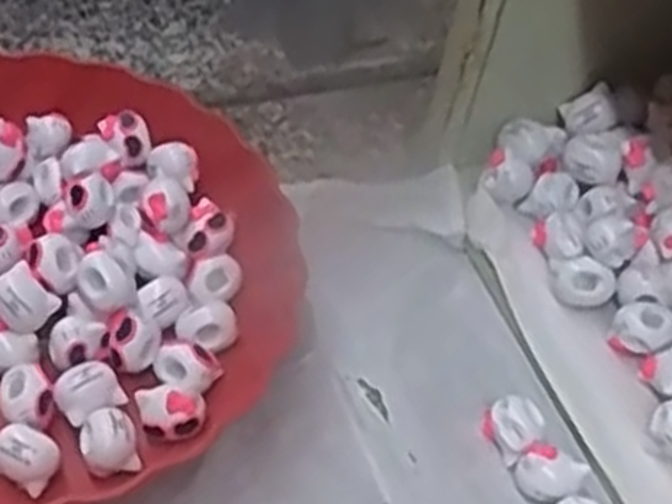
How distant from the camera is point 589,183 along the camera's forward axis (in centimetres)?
52.0

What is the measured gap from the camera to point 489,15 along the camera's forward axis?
488mm

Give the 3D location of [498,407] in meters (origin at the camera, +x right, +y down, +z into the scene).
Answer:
(0.066, 0.064, 0.460)

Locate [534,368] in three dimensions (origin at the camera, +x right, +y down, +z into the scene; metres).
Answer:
(0.084, 0.050, 0.482)

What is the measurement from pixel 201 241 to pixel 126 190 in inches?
1.88

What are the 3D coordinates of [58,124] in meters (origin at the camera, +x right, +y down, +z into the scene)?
(-0.133, -0.062, 0.519)

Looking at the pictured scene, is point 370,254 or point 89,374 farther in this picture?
point 370,254

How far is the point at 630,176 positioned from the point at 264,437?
0.207 metres

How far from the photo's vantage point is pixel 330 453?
1.477 feet

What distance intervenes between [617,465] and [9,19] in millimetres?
401

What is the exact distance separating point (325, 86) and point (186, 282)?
0.178 meters

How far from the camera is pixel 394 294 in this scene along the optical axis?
51.4cm

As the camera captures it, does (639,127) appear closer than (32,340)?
No

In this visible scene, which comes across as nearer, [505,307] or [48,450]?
[48,450]

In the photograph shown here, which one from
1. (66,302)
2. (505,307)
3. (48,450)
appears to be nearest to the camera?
(48,450)

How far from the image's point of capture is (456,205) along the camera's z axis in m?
0.532

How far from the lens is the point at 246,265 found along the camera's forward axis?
0.487m

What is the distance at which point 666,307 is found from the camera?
48.6 cm

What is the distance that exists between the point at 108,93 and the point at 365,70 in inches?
6.42

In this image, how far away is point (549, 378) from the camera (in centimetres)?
47.8

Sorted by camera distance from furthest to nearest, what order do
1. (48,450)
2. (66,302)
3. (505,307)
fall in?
(505,307) → (66,302) → (48,450)

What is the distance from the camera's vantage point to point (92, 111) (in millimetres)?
519

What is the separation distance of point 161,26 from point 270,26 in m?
0.063
